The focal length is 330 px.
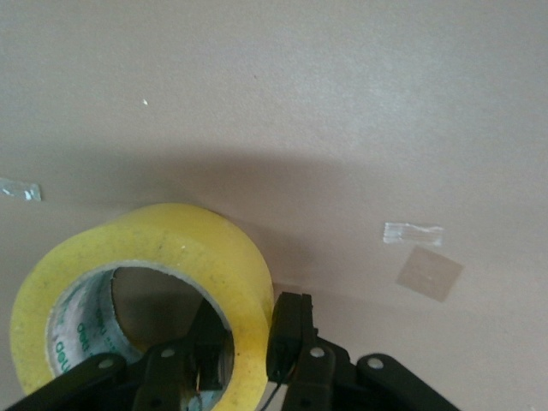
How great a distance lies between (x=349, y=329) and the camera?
0.608ft

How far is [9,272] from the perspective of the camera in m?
0.184

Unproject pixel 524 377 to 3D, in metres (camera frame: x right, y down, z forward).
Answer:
(0.142, 0.098, 0.188)

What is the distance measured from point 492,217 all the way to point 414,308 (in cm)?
6.3

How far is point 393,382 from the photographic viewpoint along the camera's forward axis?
0.308ft

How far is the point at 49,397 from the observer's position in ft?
0.287

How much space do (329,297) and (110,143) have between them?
141mm

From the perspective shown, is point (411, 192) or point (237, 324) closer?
point (237, 324)

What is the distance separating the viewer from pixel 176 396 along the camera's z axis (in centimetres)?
8.3

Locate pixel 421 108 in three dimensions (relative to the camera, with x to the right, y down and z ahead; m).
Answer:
(0.071, -0.048, 0.161)

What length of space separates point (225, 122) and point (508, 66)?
13.8cm

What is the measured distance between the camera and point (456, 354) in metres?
0.187

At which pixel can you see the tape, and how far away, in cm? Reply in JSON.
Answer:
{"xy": [188, 247], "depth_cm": 11.9}

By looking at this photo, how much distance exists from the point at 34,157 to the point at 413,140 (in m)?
0.194

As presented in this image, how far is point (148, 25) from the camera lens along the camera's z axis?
156 mm

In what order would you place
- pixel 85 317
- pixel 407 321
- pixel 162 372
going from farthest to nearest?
pixel 407 321, pixel 85 317, pixel 162 372

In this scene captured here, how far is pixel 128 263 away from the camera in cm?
12.0

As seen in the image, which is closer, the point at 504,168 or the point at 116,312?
the point at 504,168
